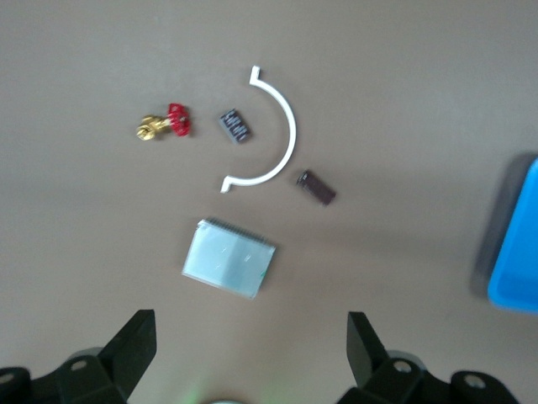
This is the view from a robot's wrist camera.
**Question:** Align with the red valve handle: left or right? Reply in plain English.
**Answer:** For the red valve handle, it's left.

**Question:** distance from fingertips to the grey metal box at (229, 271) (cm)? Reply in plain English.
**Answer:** Close to 39.1 cm.

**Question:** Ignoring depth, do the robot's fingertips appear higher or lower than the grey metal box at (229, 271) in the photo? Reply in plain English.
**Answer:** The robot's fingertips are lower in the photo.

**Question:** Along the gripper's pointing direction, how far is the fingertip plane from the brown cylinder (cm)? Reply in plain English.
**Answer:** Estimated 37.1 cm.

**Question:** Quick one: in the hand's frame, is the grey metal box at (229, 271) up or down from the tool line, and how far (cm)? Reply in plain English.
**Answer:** The gripper's vertical error to the grey metal box at (229, 271), expressed in its own frame, is 8.2 cm down.

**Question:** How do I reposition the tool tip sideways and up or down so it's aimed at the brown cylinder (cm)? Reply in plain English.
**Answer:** The move is 8.4 cm to the right and 5.8 cm up.

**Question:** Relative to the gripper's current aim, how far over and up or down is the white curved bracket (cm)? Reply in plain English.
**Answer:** Approximately 4.3 cm to the right and 14.3 cm up.

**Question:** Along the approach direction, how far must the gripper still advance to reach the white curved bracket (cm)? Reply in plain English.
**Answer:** 35.9 cm forward.

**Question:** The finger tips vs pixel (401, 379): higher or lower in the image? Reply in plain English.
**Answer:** In the image, the finger tips appear higher than pixel (401, 379).

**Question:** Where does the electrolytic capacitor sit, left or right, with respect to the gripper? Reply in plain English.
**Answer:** For the electrolytic capacitor, it's left.

